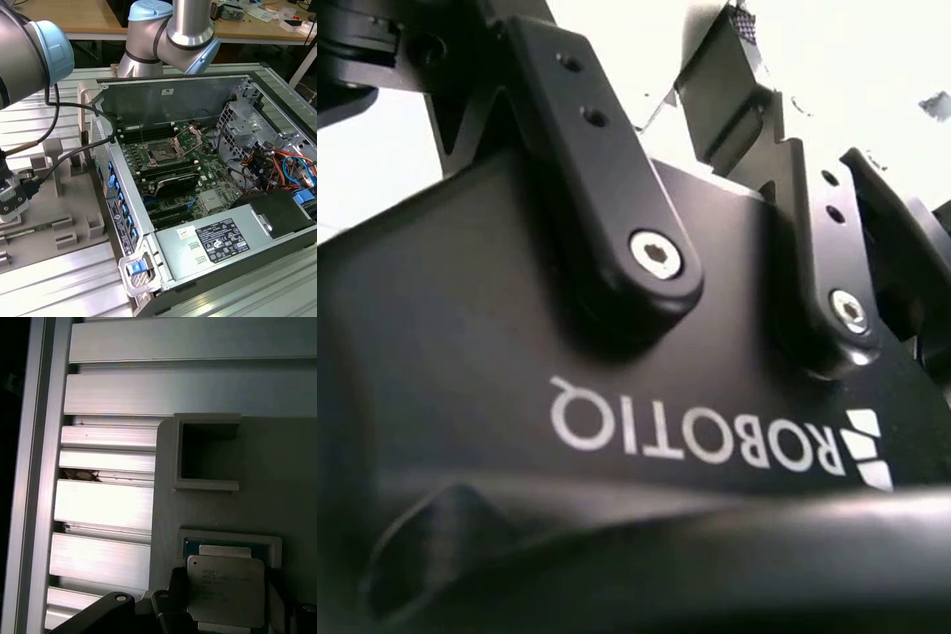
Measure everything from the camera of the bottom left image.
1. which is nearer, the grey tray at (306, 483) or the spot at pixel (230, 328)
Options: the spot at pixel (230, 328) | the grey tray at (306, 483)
the grey tray at (306, 483)
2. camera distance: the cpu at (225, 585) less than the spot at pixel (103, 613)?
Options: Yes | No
No
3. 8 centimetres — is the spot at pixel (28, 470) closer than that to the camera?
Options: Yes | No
No
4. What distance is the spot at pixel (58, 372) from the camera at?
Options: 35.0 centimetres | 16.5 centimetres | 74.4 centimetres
16.5 centimetres
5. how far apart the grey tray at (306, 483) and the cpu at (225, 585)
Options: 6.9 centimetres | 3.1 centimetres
6.9 centimetres
